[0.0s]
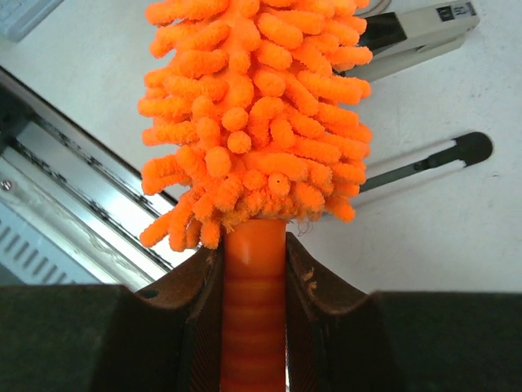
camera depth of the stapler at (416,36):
0.26 m
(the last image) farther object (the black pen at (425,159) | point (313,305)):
the black pen at (425,159)
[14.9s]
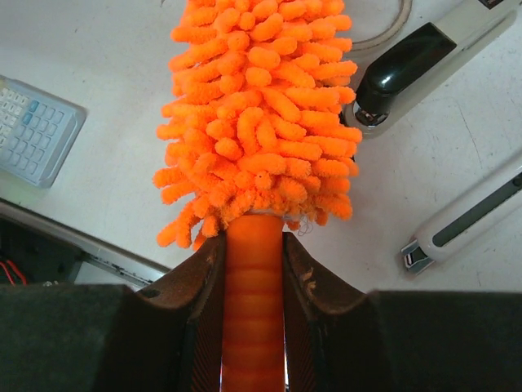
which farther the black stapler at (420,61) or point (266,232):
the black stapler at (420,61)
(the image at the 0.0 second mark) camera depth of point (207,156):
0.11 m
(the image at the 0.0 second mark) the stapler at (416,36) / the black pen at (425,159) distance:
0.10 m
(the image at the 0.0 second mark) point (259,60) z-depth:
0.12 m
